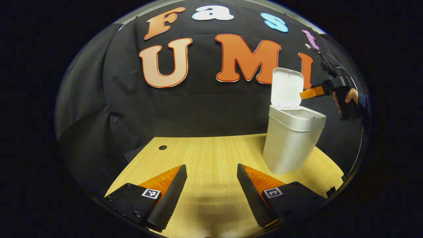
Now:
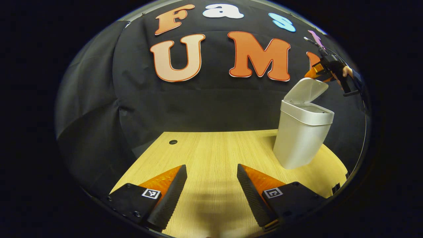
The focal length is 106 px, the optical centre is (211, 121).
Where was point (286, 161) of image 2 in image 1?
[275, 167]
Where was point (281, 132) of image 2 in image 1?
[270, 137]
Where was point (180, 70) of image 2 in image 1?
[167, 76]
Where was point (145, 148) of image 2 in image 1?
[137, 153]
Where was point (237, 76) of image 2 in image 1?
[224, 81]
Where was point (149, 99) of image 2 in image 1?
[139, 105]
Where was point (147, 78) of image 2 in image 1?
[136, 84]
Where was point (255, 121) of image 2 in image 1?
[244, 126]
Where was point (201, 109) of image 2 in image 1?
[189, 114]
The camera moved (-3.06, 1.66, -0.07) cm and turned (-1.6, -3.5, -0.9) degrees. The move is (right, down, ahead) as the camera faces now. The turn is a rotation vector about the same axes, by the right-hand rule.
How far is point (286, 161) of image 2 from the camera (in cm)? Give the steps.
In image 1: (275, 167)
Lens distortion: too large to triangulate
Depth ≈ 31.8 cm
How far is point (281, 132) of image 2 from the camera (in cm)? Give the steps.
In image 1: (270, 137)
Lens distortion: too large to triangulate
Depth ≈ 38.2 cm
